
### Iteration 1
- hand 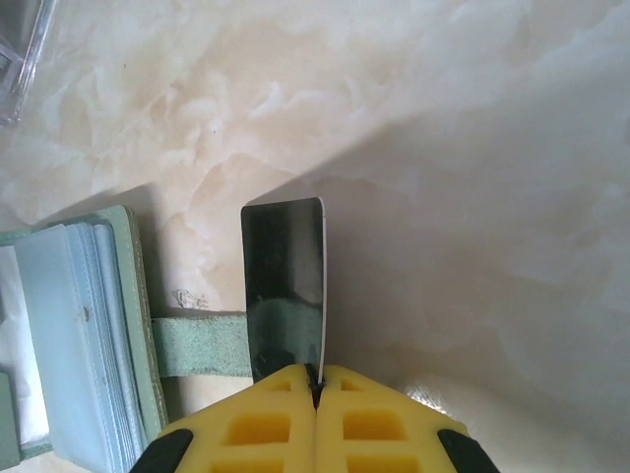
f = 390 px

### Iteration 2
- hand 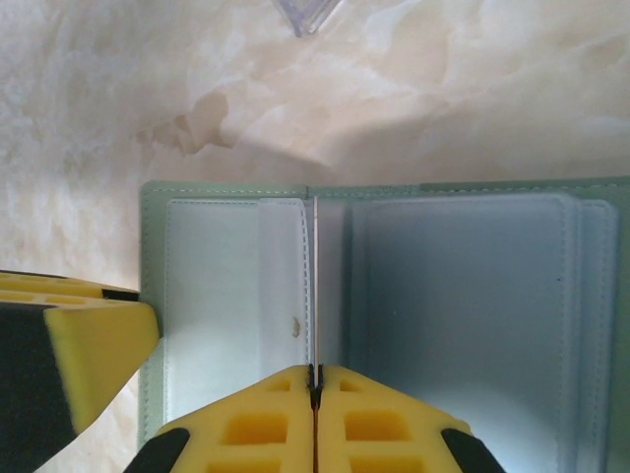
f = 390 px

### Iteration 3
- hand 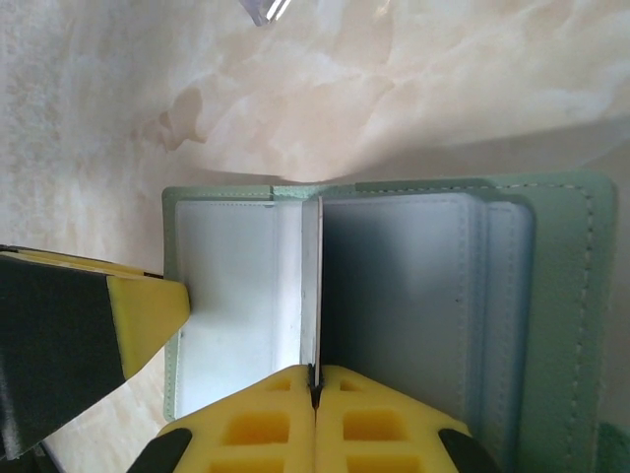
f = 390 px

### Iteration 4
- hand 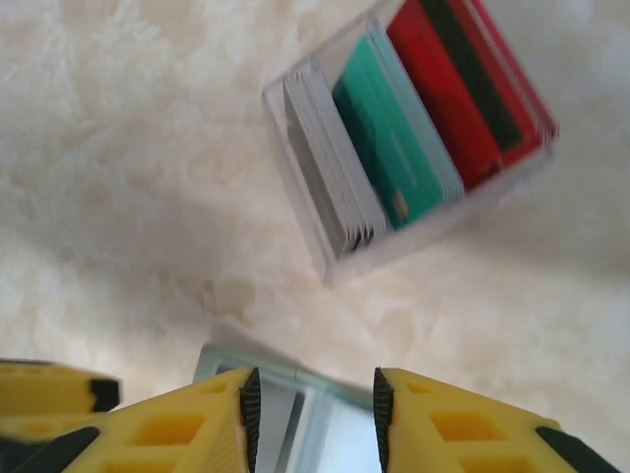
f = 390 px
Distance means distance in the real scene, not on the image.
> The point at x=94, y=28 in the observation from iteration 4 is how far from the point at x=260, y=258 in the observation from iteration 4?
0.255 m
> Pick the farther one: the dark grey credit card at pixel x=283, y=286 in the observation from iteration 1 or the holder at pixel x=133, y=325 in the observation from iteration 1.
The holder
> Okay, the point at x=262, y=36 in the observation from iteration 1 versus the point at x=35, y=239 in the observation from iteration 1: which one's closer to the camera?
The point at x=262, y=36 in the observation from iteration 1
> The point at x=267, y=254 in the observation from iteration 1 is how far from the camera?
0.104 m
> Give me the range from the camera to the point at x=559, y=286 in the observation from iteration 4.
0.189 m
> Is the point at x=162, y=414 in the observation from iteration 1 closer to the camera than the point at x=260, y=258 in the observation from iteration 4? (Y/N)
Y
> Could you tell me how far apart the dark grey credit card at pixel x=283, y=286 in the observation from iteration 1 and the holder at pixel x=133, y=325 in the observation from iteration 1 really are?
0.070 m
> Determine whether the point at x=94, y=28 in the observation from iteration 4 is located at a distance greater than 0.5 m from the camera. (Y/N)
N
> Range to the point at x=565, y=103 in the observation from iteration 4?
0.199 m
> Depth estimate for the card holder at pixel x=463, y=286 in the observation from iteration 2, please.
0.105 m
